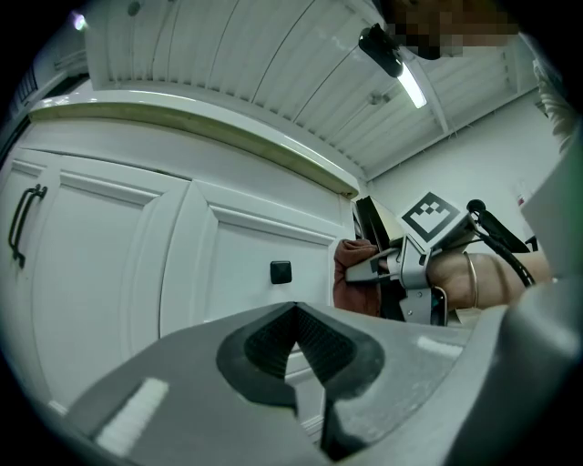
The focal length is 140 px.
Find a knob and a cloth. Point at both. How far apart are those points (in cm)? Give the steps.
Knob: at (281, 272), depth: about 17.8 cm
Cloth: at (354, 297), depth: about 19.6 cm
Gap in the image plane: about 12.5 cm
Depth gap = 19.6 - 17.8 = 1.8 cm
Straight-line distance = sqrt(gap in the image plane^2 + depth gap^2) = sqrt(12.5^2 + 1.8^2) = 12.6 cm
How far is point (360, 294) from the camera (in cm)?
19.3
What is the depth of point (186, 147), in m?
0.164
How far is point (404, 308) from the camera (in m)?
0.124
